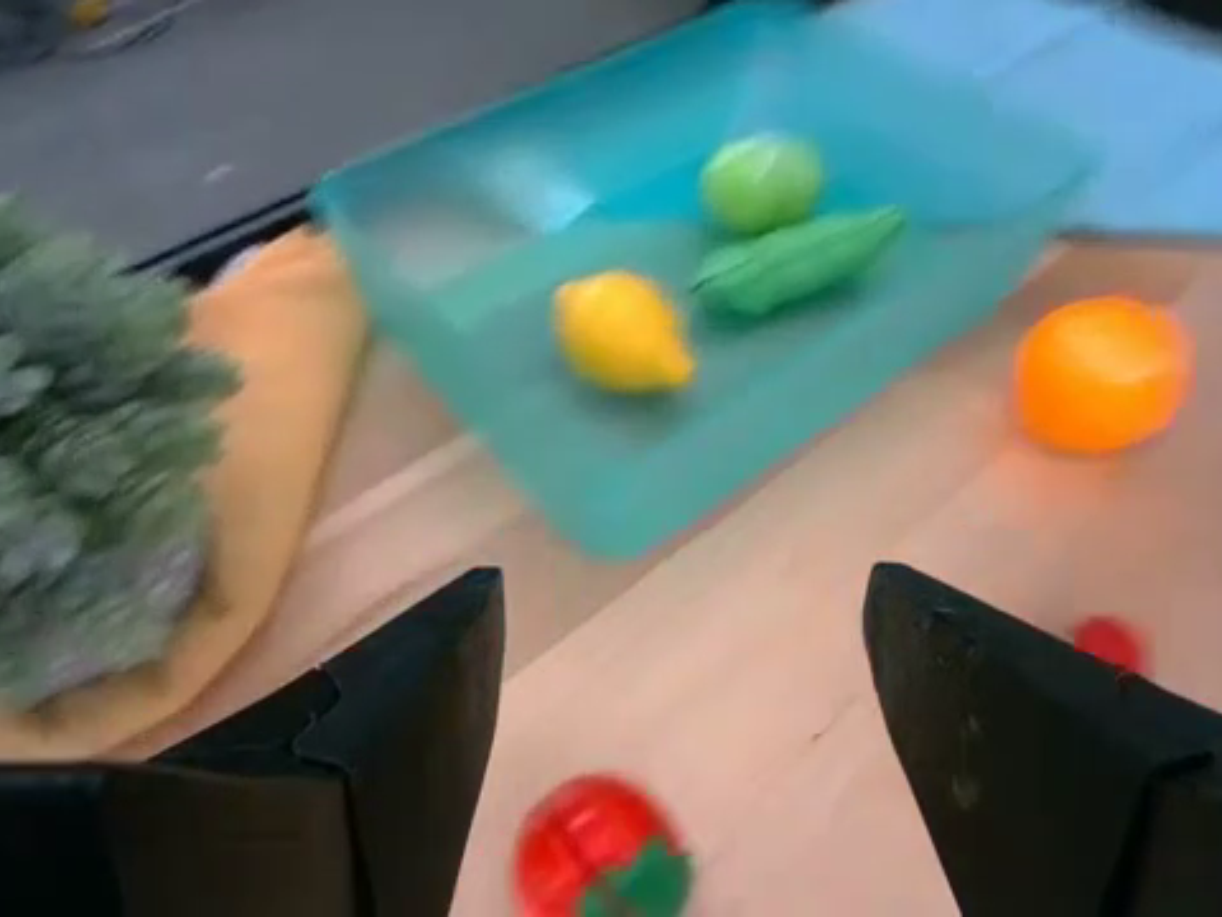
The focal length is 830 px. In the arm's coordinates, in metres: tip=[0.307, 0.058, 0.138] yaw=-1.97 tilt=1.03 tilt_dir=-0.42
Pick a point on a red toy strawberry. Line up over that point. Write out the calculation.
Red toy strawberry: pixel (604, 867)
Spot straight below the gripper: (623, 843)
Gap right in the picture ≈ -0.005 m
Gap up in the picture ≈ -0.005 m
Picture right, in the arm's axes = (cos(yaw), sin(yaw)) = (cos(-1.97), sin(-1.97)) = (-0.389, -0.921)
Picture up, in the arm's axes = (-sin(yaw), cos(yaw)) = (0.921, -0.389)
Move = gap right · picture right + gap up · picture up = -0.005 · (-0.389, -0.921) + (-0.005) · (0.921, -0.389) = (-0.003, 0.007) m
New position = tip + move = (0.307, 0.058) + (-0.003, 0.007) = (0.304, 0.065) m
Length of the move = √((-0.003)² + 0.007²) = 0.008 m
Lined up before the move (within 0.02 m)? 0.008 < 0.02, so yes
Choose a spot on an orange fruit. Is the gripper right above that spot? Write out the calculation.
Orange fruit: pixel (1103, 357)
Spot straight below the gripper: (623, 843)
Gap right in the picture ≈ 0.173 m
Gap up in the picture ≈ 0.156 m
Picture right, in the arm's axes = (cos(yaw), sin(yaw)) = (cos(-1.97), sin(-1.97)) = (-0.389, -0.921)
Picture up, in the arm's axes = (-sin(yaw), cos(yaw)) = (0.921, -0.389)
Move = gap right · picture right + gap up · picture up = 0.173 · (-0.389, -0.921) + 0.156 · (0.921, -0.389) = (0.076, -0.220) m
New position = tip + move = (0.307, 0.058) + (0.076, -0.220) = (0.383, -0.162) m
Length of the move = √(0.076² + (-0.220)²) = 0.233 m
Lined up (within 0.02 m)? 0.233 ≥ 0.02, so no
